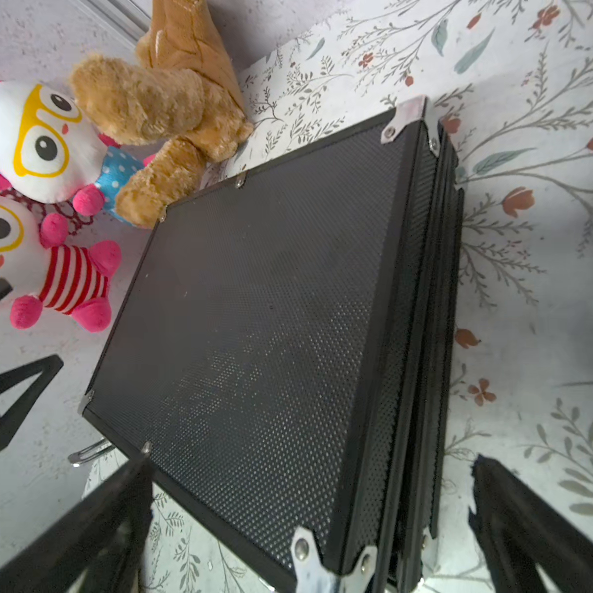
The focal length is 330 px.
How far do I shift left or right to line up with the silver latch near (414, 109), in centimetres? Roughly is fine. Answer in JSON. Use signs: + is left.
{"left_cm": -5}
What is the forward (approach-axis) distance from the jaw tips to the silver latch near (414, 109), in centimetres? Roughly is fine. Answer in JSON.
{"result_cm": 12}
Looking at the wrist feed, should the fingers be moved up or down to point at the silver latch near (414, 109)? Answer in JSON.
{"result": "up"}
